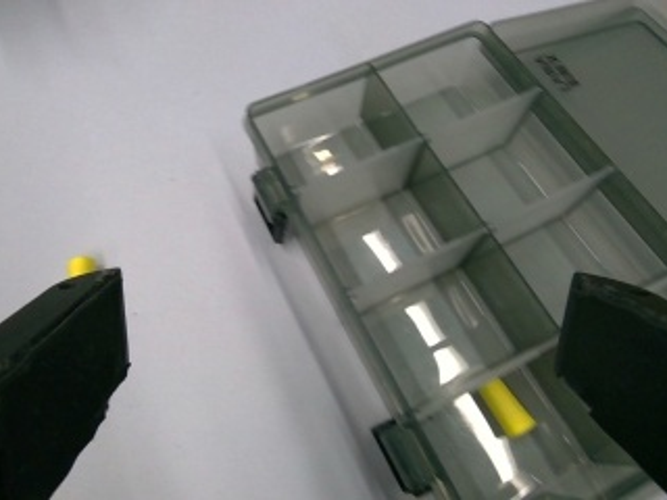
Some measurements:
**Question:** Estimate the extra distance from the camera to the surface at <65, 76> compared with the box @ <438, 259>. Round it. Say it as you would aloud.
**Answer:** three inches

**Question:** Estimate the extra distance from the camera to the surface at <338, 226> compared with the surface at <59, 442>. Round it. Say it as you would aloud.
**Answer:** six inches

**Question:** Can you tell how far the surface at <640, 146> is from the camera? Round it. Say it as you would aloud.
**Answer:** ten inches

